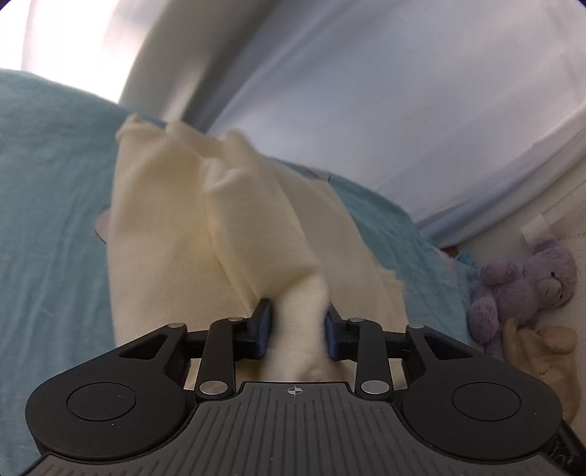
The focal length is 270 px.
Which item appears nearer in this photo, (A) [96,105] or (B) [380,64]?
(A) [96,105]

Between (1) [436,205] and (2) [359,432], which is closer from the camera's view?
(2) [359,432]

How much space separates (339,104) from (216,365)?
1.286 ft

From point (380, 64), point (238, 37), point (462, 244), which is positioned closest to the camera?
point (238, 37)

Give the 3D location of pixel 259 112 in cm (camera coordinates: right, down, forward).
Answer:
(-4.8, -18.6, 36.1)

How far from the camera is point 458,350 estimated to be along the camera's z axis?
0.234ft

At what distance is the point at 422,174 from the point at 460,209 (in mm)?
224

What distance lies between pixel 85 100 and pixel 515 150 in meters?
0.780

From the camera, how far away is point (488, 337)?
42.6 centimetres

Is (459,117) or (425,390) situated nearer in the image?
(425,390)

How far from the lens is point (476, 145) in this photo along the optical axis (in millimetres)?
442

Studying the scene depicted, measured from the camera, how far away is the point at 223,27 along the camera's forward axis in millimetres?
221

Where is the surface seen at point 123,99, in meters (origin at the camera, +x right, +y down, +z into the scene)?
(-0.209, -0.176, 0.255)

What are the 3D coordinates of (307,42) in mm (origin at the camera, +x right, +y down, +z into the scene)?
(19, -244, 269)

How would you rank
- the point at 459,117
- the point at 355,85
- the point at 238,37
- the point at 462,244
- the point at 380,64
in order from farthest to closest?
the point at 462,244 > the point at 459,117 > the point at 355,85 > the point at 380,64 > the point at 238,37

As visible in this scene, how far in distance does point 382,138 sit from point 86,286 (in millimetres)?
466

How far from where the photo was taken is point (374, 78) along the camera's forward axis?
324 mm

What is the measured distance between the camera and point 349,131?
41.7 cm

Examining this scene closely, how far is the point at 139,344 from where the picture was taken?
7.7cm

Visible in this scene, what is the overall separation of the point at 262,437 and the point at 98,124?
0.284 meters

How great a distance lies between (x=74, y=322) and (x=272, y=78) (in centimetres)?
34.3

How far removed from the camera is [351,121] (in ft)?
1.300

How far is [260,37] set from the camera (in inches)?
10.03
